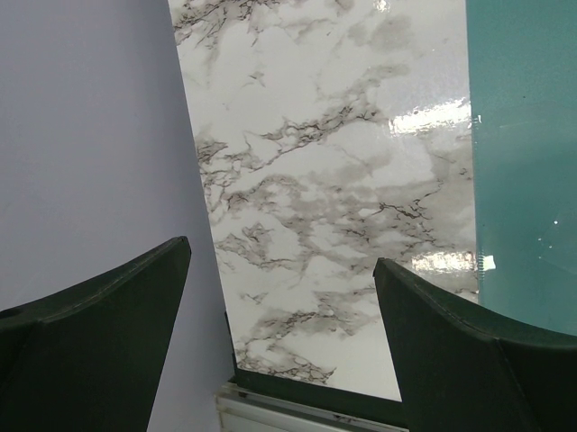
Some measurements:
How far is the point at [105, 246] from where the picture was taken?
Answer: 11.7 inches
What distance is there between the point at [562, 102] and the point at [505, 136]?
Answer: 1.2 inches
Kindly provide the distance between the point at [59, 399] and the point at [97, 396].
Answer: 0.6 inches
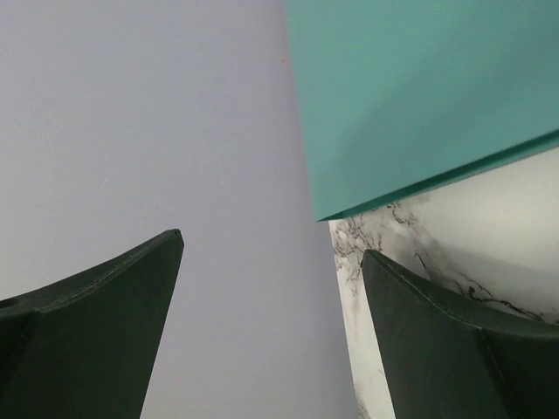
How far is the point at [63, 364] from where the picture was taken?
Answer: 2.9 inches
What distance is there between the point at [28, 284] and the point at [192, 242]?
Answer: 5.6 inches
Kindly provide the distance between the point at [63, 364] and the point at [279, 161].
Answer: 10.1 inches
